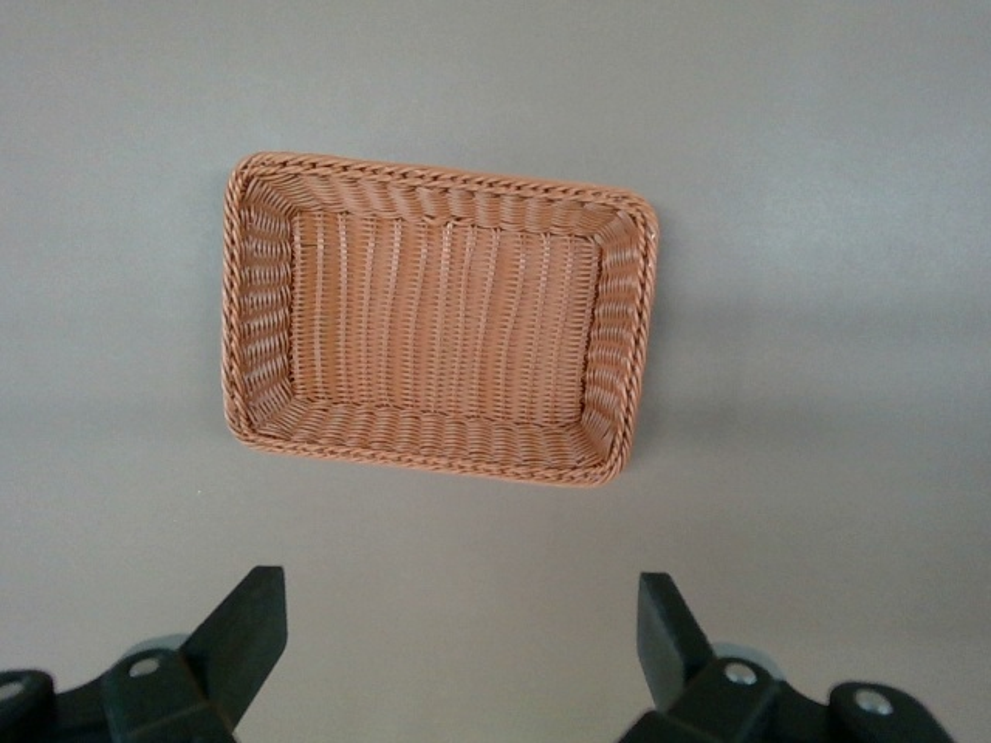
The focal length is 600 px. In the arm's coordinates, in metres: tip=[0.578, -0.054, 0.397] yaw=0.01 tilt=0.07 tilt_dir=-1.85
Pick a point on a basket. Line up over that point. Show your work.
Basket: pixel (434, 449)
Spot straight below the gripper: (497, 381)
Gap right in the image ≈ -0.055 m
Gap up in the image ≈ -0.051 m
Image right, in the arm's axes = (cos(yaw), sin(yaw)) = (cos(0.01), sin(0.01)) = (1.000, 0.010)
Image up, in the arm's axes = (-sin(yaw), cos(yaw)) = (-0.010, 1.000)
Move = gap right × image right + gap up × image up = -0.055 × (1.000, 0.010) + (-0.051) × (-0.010, 1.000) = (-0.054, -0.052) m
New position = tip + move = (0.578, -0.054) + (-0.054, -0.052) = (0.524, -0.106) m
Length of the move = √((-0.054)² + (-0.052)²) = 0.075 m
Lined up before the move (within 0.02 m)? 0.075 ≥ 0.02, so no
